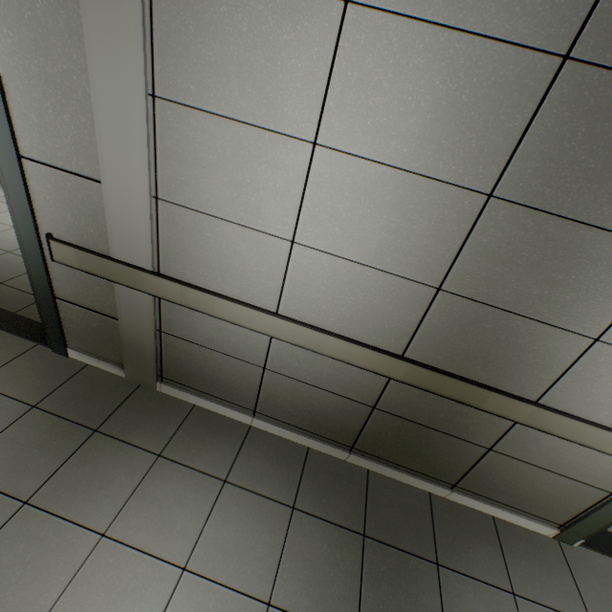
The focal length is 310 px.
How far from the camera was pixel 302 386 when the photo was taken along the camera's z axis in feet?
7.18

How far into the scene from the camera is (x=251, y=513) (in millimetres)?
1990

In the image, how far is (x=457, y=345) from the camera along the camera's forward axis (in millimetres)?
1743

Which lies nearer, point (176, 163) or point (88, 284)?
point (176, 163)

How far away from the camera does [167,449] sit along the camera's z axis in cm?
220

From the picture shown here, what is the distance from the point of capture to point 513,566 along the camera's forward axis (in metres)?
2.10

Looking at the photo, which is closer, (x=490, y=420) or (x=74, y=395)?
(x=490, y=420)

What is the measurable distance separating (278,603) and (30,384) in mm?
2321

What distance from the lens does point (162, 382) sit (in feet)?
8.32

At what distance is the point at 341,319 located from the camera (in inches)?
72.4

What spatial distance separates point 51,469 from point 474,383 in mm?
2661

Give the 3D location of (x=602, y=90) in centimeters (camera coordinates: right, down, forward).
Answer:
(107, -78, 110)

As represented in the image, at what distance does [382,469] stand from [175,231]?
89.6 inches

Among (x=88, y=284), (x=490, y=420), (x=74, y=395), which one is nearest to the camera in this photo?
(x=490, y=420)

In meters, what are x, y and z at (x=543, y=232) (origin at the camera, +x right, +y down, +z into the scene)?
(1.06, -0.33, 1.37)

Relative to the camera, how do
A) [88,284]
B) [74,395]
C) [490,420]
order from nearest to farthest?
1. [490,420]
2. [88,284]
3. [74,395]

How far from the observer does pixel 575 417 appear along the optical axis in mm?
1750

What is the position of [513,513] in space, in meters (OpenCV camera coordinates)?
(1.57, 1.57, 2.31)

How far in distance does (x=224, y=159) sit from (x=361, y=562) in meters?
2.49

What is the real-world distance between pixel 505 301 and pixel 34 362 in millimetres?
3417

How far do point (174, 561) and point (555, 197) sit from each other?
2.63 m

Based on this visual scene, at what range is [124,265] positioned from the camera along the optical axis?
6.44 ft
